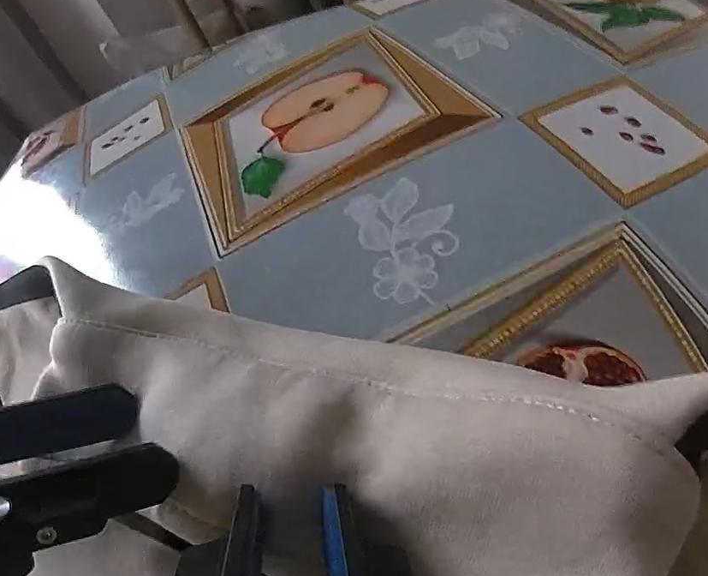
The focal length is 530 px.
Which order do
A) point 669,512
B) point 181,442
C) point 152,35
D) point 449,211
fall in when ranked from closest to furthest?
point 669,512 < point 181,442 < point 449,211 < point 152,35

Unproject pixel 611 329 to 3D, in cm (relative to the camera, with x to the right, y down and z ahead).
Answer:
(7.5, 0.9, 14.1)

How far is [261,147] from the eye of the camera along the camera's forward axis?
248mm

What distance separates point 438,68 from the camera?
9.82 inches

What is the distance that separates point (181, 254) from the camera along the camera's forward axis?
21.8 centimetres

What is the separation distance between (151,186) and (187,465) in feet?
0.59

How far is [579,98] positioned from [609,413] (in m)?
0.17

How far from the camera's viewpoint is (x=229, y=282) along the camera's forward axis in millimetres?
198

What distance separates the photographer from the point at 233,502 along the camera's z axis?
0.392 feet

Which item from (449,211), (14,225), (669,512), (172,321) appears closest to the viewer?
(669,512)

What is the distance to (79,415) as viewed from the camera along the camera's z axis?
0.464ft

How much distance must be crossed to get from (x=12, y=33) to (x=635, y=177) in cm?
157.7

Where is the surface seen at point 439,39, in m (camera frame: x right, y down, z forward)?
(0.049, -0.139, 0.268)

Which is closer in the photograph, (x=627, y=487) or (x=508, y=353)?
(x=627, y=487)

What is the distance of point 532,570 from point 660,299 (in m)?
0.10

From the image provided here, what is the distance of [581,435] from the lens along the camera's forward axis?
0.09 meters

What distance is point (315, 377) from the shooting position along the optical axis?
130 millimetres

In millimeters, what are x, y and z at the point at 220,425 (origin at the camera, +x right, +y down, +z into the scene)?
(-34, 35, 129)

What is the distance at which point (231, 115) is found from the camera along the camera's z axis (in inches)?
10.98

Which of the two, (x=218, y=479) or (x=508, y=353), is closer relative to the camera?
(x=218, y=479)

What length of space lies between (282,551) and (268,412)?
0.114 ft

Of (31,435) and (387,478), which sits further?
(31,435)
